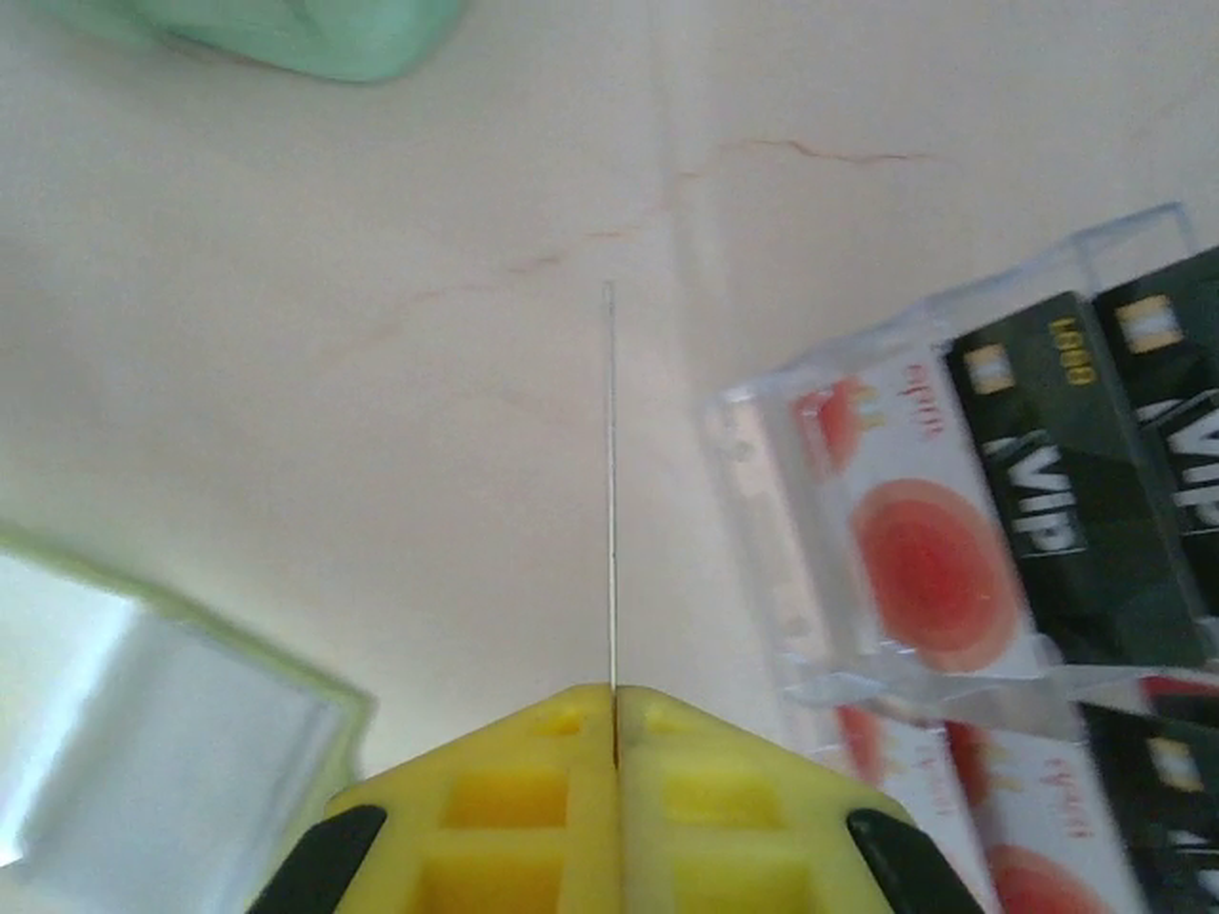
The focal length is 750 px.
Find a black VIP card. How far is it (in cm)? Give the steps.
Location: (1090, 532)
Edge pixels: (1015, 314), (1136, 663)
Apparent size = sqrt((1136 - 1015)**2 + (663 - 314)**2) = 369 px
Physical size ~ 8.5 cm
Depth = focal length * physical size / apparent size = 750 * 8.5 / 369 = 17.3 cm
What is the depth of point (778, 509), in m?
0.254
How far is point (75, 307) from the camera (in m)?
0.273
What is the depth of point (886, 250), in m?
0.261
